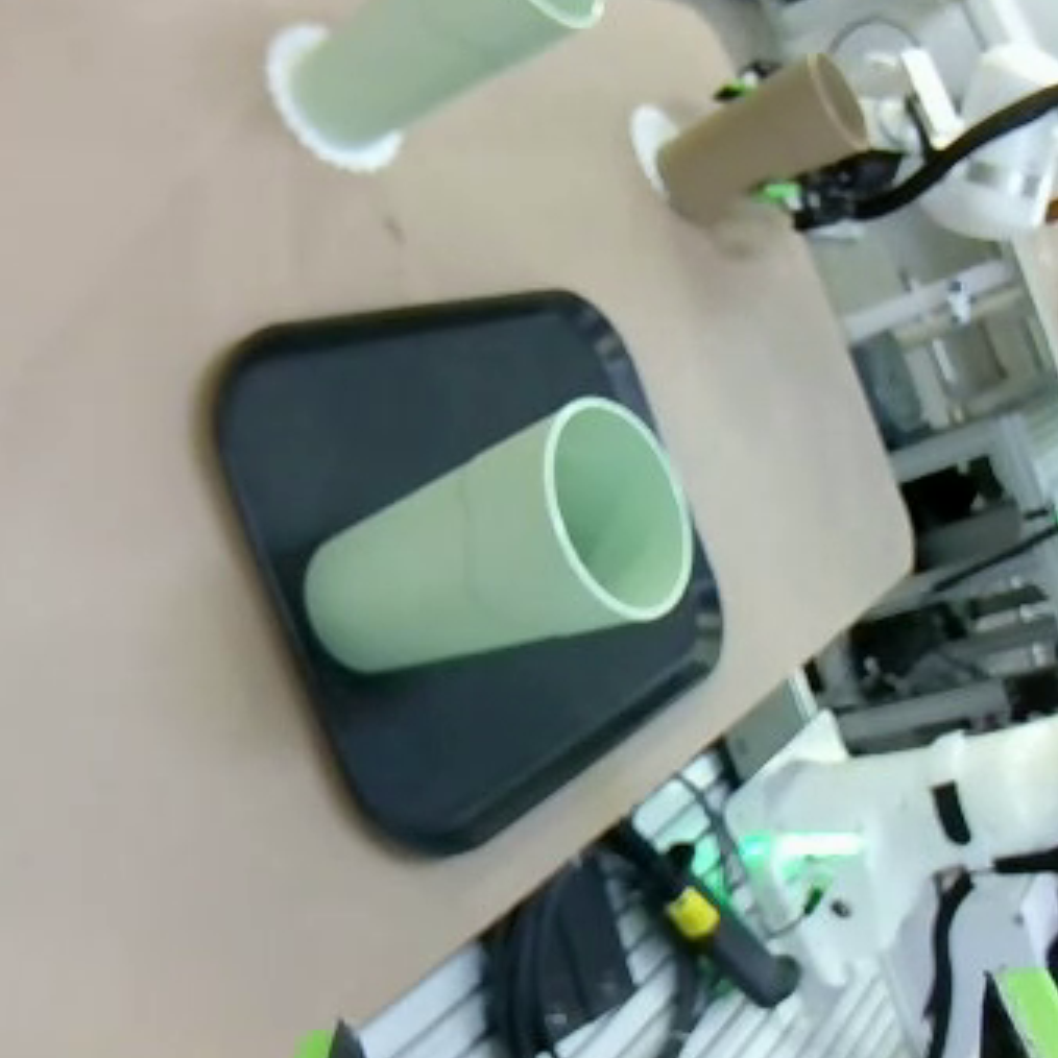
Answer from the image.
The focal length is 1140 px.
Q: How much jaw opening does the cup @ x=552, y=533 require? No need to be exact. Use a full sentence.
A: Edge to edge, the cup @ x=552, y=533 spans 7 cm.
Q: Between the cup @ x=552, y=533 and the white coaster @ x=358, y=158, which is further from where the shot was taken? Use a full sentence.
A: Between the white coaster @ x=358, y=158 and the cup @ x=552, y=533, the greater distance from the camera belongs to the white coaster.
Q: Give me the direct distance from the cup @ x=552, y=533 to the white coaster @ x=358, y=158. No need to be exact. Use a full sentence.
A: distance from the cup @ x=552, y=533 to the white coaster @ x=358, y=158 is roughly 33 cm
